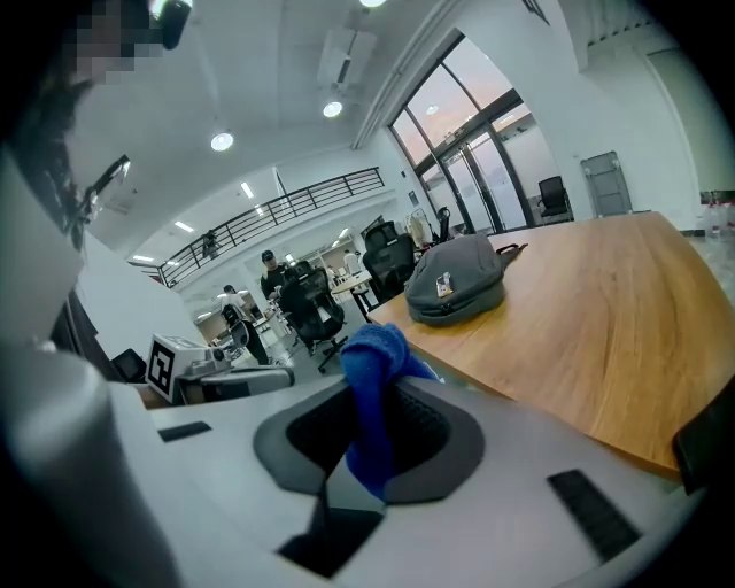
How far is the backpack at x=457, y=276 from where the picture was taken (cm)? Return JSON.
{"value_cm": 45.6}

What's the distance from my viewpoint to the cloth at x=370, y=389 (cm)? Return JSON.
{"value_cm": 9.1}

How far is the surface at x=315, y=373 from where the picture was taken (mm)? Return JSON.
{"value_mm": 1974}

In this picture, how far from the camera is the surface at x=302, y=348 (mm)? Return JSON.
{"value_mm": 2923}

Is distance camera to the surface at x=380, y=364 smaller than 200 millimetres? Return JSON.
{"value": true}

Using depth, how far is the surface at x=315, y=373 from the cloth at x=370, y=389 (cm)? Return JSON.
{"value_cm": 223.3}

